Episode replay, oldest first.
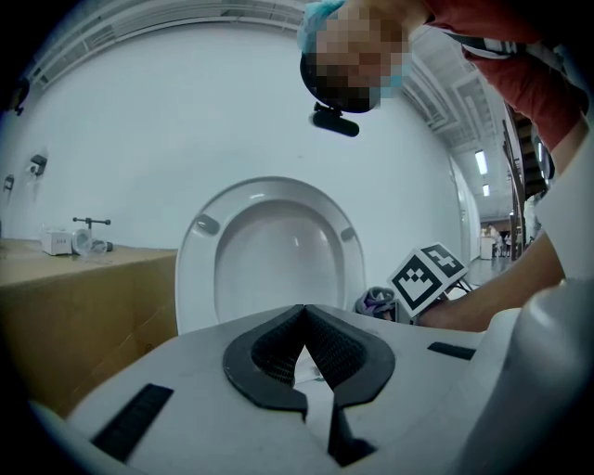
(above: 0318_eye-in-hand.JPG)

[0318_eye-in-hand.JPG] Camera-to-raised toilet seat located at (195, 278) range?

17.7 cm

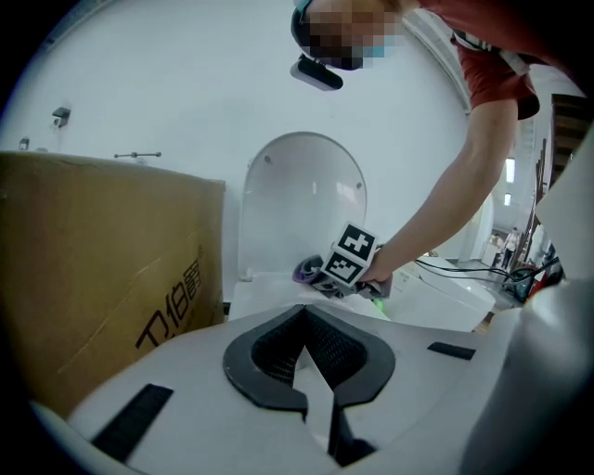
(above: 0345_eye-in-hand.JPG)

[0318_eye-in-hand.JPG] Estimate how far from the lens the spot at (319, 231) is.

28.4 cm

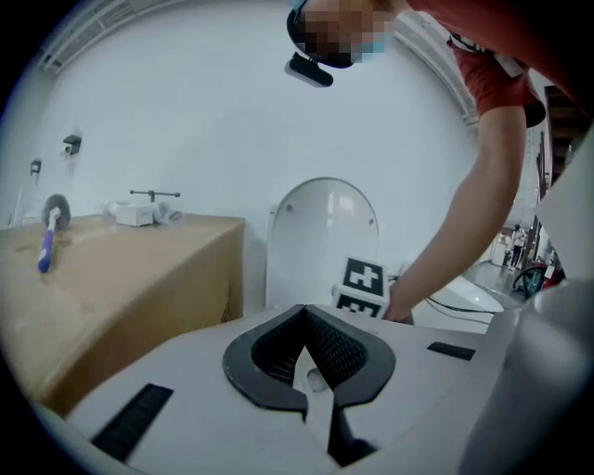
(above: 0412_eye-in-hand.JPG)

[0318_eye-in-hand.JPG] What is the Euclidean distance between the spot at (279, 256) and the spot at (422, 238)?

112.5 cm

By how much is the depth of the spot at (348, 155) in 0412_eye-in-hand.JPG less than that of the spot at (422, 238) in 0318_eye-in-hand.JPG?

33.7 cm

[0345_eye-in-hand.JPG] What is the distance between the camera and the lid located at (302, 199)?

36.2 cm

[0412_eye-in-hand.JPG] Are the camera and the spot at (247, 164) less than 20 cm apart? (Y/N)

N

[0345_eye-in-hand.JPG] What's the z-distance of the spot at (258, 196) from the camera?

31.8 cm

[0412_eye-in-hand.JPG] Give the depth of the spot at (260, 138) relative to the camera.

47.1 cm

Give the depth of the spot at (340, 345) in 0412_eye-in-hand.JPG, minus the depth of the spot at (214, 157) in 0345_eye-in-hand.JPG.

-35.9 cm

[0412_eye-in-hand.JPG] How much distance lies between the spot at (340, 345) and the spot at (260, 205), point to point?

49.1 cm

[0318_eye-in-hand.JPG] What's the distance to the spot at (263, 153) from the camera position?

46.6 cm

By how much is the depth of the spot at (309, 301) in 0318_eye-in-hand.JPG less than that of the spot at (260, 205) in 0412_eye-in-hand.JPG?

23.5 cm

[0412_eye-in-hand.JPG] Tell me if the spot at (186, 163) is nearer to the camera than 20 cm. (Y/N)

N

